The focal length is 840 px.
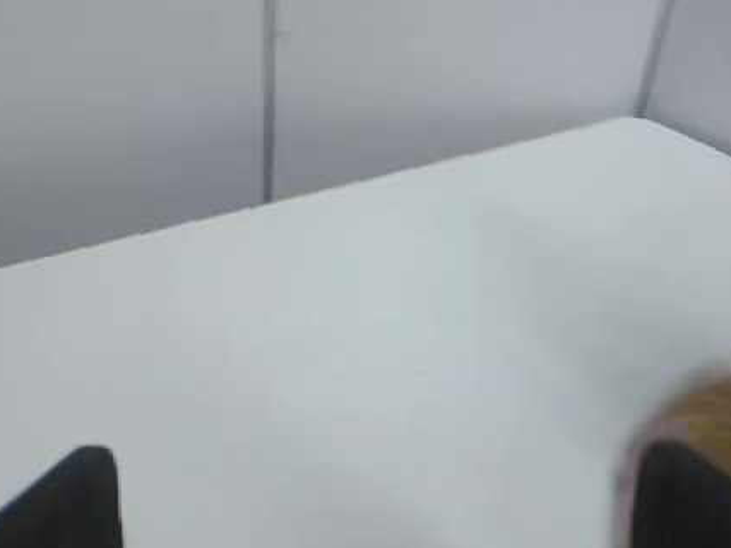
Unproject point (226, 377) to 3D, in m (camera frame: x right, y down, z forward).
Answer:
(-0.065, 0.048, 0.395)

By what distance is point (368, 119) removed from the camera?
0.666 meters

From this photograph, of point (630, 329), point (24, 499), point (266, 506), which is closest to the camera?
point (24, 499)

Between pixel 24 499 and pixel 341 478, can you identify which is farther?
pixel 341 478

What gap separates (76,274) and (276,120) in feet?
0.727

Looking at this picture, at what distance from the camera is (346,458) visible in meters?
0.358

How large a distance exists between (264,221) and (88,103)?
0.443 feet

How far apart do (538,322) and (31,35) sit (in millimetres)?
333

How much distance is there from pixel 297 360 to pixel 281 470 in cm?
7.2

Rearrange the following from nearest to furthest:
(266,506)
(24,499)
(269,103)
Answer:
(24,499), (266,506), (269,103)

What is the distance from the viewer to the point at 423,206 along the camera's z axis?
0.553 metres

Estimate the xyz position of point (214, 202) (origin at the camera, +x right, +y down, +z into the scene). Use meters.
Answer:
(-0.111, -0.053, 0.619)

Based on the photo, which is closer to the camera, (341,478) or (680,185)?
(341,478)

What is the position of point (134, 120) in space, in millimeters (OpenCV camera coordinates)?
(-152, -101, 552)

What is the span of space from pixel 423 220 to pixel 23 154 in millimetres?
252

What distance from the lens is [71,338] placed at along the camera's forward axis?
0.407 m

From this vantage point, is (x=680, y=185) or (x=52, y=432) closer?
(x=52, y=432)

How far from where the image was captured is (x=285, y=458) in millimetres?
355

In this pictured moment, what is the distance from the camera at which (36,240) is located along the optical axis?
550mm

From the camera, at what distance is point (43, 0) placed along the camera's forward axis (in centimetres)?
48.4

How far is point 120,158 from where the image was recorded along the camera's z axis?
55.9 centimetres

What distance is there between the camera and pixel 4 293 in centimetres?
43.2

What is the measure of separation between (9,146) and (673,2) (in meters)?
0.578
